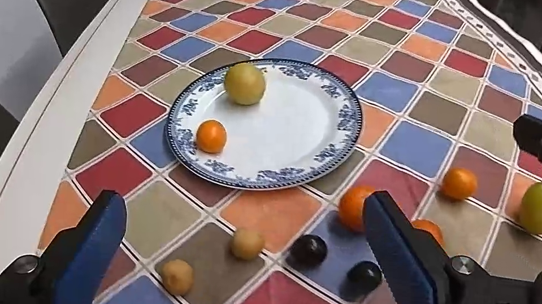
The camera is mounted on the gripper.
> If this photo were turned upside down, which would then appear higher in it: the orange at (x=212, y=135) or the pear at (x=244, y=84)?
the orange
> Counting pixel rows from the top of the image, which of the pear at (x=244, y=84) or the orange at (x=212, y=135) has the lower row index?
the pear
